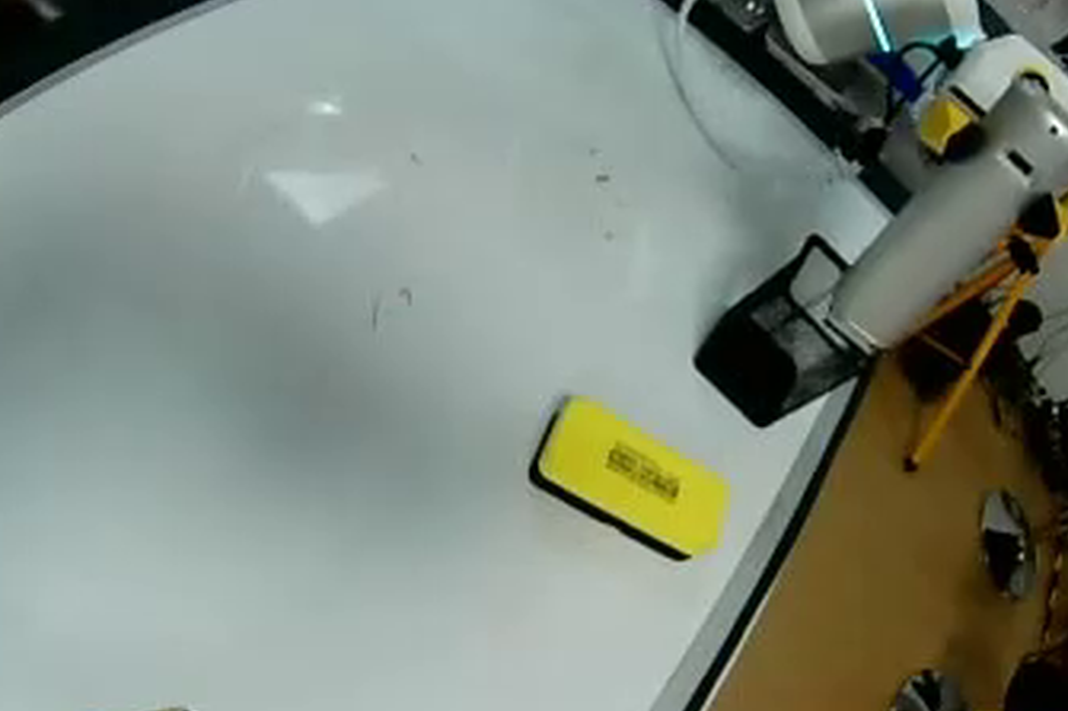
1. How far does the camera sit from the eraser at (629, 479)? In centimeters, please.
36.3 cm.
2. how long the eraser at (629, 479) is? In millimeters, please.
About 117 mm, I think.
